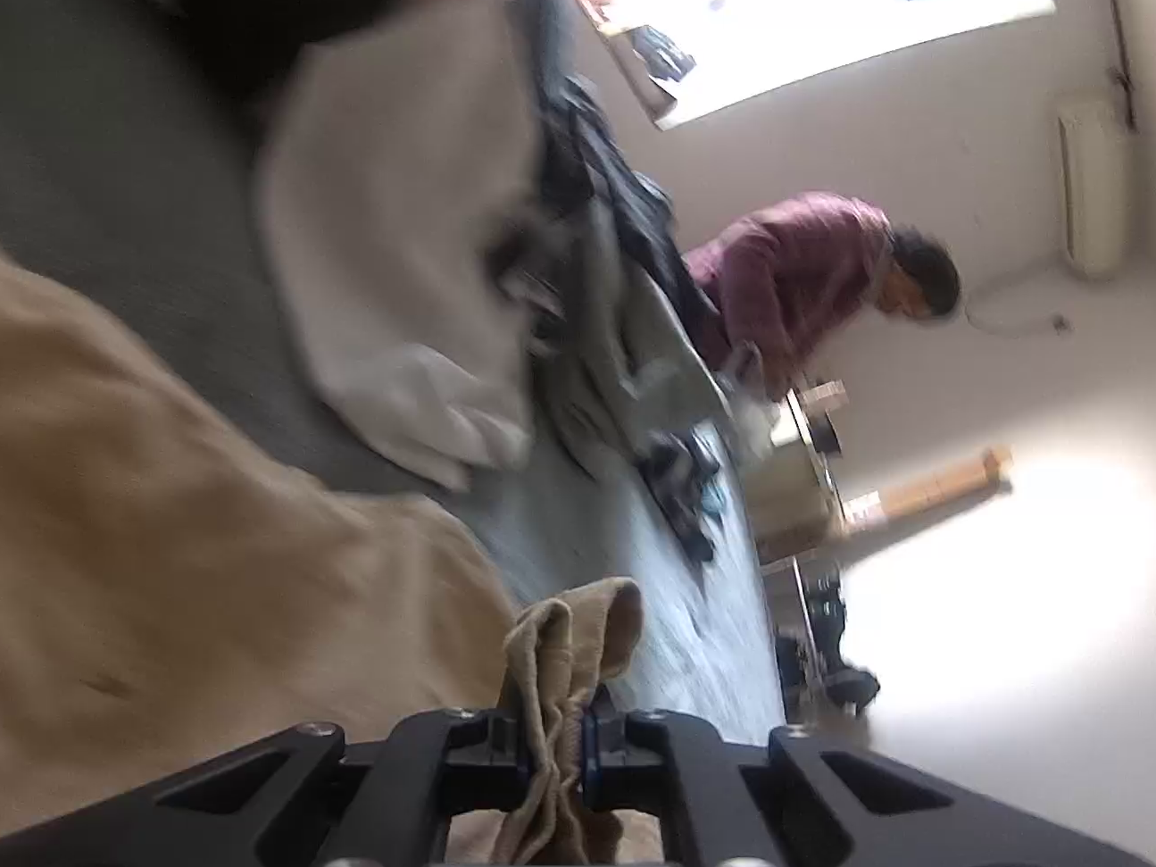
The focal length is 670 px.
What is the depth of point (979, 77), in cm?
151.4
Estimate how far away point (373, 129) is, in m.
0.283
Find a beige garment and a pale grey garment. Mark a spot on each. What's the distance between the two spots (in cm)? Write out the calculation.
Beige garment: at (81, 590), depth ≈ 13.8 cm
Pale grey garment: at (627, 376), depth ≈ 44.1 cm
Gap in the image plane ≈ 20.7 cm
Depth gap = 44.1 − 13.8 = 30.3 cm
Distance = √(gap in the image plane² + depth gap²) = √(20.7² + 30.3²) = 36.7 cm
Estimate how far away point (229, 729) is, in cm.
16.3
